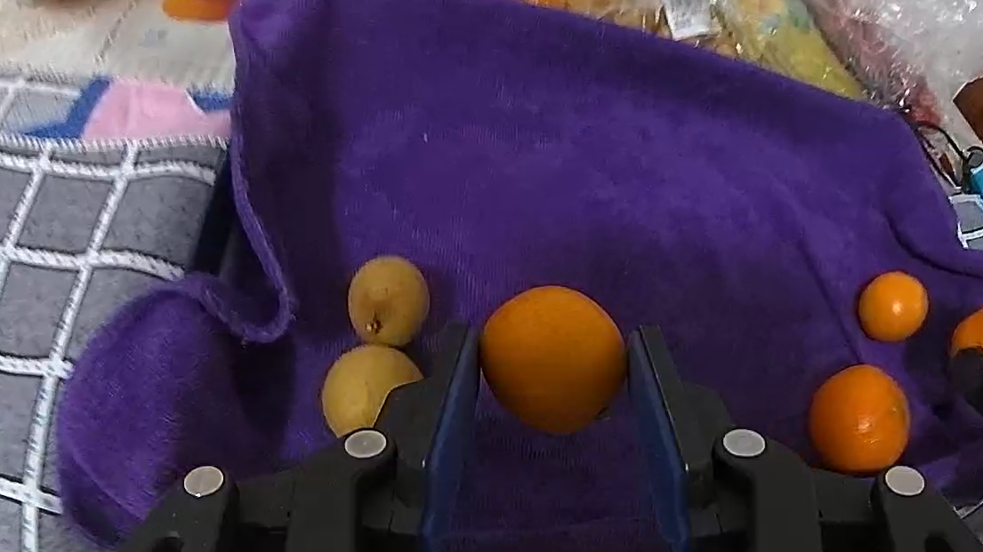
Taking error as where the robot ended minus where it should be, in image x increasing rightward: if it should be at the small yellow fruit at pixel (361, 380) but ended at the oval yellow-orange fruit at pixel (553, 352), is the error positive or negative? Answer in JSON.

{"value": "positive"}

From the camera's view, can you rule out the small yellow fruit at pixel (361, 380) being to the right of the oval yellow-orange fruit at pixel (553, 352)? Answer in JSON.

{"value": "yes"}

